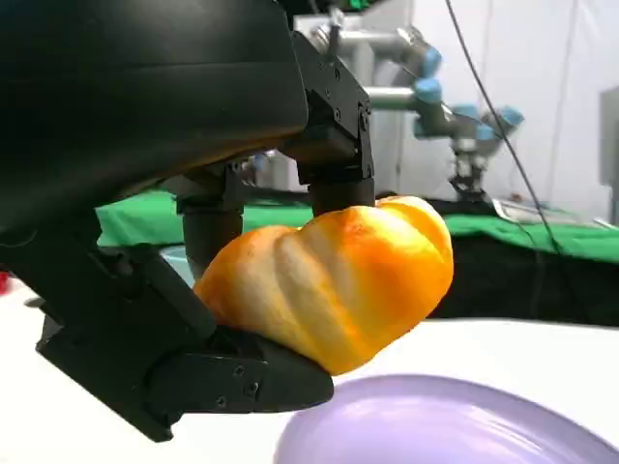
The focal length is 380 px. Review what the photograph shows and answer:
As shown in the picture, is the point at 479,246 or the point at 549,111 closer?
the point at 479,246

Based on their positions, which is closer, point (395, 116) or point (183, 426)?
point (183, 426)

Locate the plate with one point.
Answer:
(445, 425)

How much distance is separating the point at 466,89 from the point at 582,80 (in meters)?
0.538

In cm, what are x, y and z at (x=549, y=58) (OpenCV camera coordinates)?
(109.7, -82.1, 175.6)

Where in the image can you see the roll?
(334, 278)

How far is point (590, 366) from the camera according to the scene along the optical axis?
378mm

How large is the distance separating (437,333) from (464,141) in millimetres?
868

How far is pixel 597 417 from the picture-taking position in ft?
0.966

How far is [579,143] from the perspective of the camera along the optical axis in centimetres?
176.9

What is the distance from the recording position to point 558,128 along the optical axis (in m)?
1.788

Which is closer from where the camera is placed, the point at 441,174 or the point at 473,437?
the point at 473,437

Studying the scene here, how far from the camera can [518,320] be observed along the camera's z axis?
0.725 m

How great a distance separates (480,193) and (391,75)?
1.669 feet

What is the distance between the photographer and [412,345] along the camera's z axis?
0.422 m

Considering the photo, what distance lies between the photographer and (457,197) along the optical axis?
1.272m

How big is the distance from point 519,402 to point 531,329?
9.58 inches

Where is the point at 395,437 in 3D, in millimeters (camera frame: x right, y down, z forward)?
(55, 141, 260)

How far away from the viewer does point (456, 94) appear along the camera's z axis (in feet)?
5.781
